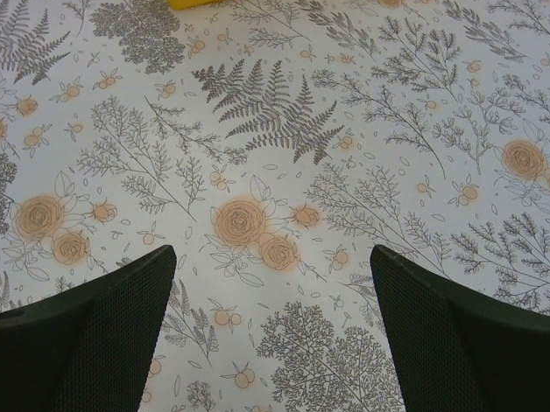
**Which is the more faraway one, the point at (60, 379) or the point at (239, 215)?**
The point at (239, 215) is further away.

**Can you tell how far the point at (451, 150) is from the camera in cm? A rough figure will do.**
It's roughly 31cm from the lens.

**How far is the point at (23, 250) from where the picture was taken in cm? A rough figure will do.**
28cm.

**How far into the scene is the point at (453, 198), counting from the camera in cm? A rough figure will do.**
About 30cm.

**What's the depth of the point at (109, 205) in this frame in cm? A rough figure will do.**
29cm.

